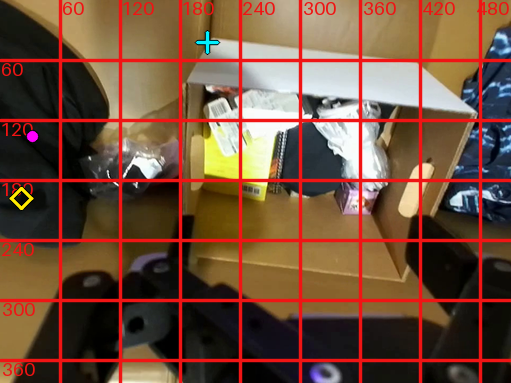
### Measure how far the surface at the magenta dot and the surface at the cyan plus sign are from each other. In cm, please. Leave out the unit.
37

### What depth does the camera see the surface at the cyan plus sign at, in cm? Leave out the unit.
76

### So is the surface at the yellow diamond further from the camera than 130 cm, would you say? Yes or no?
no

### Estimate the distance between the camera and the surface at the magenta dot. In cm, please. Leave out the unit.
62

